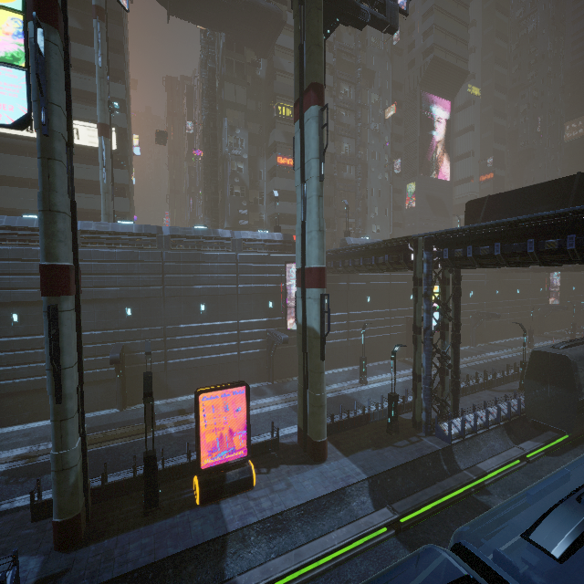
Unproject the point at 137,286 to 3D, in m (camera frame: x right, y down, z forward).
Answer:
(-11.95, -0.39, 22.56)

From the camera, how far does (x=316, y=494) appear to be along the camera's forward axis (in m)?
13.1

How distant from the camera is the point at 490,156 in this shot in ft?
226

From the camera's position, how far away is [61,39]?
10289 mm

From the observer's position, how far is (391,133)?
51.9m

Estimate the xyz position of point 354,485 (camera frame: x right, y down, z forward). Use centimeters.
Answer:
(294, 912, 1373)

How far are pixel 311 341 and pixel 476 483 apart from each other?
36.2 ft

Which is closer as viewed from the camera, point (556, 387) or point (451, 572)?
point (451, 572)

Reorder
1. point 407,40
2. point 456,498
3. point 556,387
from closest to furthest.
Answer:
point 456,498 < point 556,387 < point 407,40

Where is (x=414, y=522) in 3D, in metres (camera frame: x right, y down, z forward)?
(5.30, 9.96, 12.62)

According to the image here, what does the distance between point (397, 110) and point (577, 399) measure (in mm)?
51830

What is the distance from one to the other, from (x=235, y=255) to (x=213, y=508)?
18.2 m

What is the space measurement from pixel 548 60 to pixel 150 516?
115 m

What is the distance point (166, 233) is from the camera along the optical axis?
2383cm

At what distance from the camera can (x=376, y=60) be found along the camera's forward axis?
4753 cm

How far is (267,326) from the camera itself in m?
27.2

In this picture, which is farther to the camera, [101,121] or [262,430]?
[101,121]

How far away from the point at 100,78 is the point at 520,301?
5883cm

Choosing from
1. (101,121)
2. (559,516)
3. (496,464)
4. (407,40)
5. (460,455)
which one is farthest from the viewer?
(407,40)

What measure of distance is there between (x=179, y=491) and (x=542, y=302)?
5928cm

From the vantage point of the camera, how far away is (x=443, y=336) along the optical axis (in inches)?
766

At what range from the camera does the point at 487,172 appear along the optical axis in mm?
69500

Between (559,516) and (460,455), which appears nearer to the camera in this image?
(559,516)
